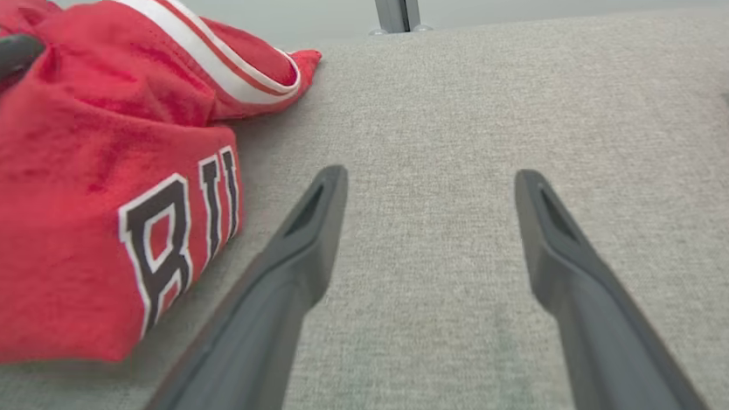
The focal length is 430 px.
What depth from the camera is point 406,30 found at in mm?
658

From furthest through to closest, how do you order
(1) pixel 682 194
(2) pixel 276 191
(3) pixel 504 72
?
1. (3) pixel 504 72
2. (2) pixel 276 191
3. (1) pixel 682 194

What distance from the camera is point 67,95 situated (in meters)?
0.144

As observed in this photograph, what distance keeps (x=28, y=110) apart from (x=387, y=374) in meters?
0.137

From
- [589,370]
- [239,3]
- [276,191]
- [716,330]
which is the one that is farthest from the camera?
[239,3]

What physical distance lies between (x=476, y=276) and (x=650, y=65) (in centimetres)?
19.4

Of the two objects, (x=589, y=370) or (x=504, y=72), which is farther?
(x=504, y=72)

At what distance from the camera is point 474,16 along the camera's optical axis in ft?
1.974

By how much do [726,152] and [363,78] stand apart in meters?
0.220

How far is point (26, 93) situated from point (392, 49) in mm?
243

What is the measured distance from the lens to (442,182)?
0.202m

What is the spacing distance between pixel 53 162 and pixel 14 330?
0.050 metres

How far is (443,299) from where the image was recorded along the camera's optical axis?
0.530ft

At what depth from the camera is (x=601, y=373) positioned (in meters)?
0.063

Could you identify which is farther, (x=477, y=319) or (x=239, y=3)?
(x=239, y=3)

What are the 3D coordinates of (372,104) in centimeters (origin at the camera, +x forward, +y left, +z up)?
(26.5, -0.5, 6.3)

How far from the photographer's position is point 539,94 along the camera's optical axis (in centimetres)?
23.8

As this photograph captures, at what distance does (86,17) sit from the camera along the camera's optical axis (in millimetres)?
169

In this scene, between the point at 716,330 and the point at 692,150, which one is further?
the point at 692,150

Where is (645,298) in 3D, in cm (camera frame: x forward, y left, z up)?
(14.2, -9.9, -3.4)

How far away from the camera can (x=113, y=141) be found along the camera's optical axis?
0.493ft

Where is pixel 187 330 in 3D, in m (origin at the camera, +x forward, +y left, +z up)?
(0.179, 0.065, -0.046)

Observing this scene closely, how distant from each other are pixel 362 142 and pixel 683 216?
0.520ft
